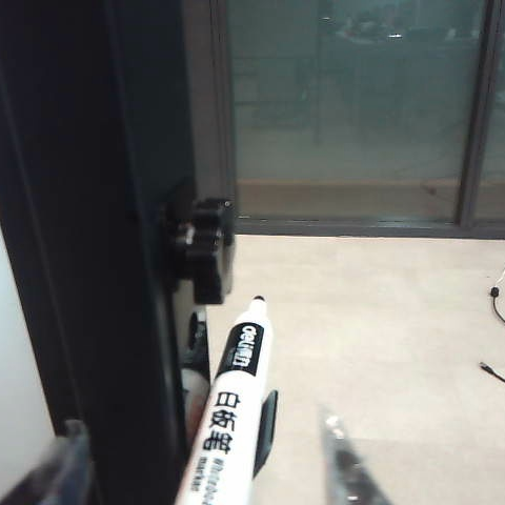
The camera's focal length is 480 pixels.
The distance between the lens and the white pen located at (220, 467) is eleven centimetres.
